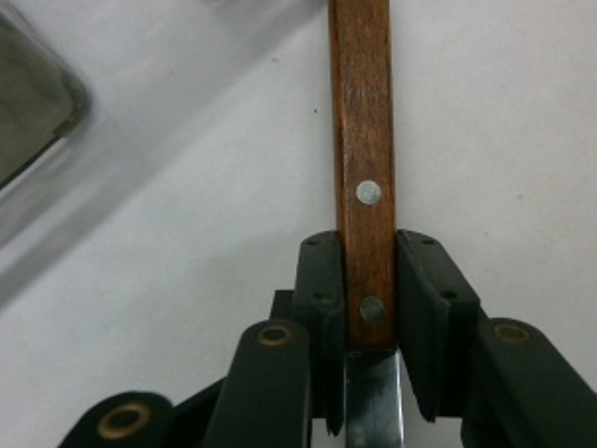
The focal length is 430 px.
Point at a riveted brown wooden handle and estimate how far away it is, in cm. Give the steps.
Location: (348, 30)
Endpoints: (337, 176), (392, 174)
Size in the image = √((392 - 337)² + (176 - 174)²) = 55 px
Physical size ≈ 1.1 cm
Depth = focal length · physical size / size in the image = 430 · 1.1 / 55 = 8.6 cm
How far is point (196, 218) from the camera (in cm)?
11.5
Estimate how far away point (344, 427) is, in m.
0.093
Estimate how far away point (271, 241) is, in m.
0.114
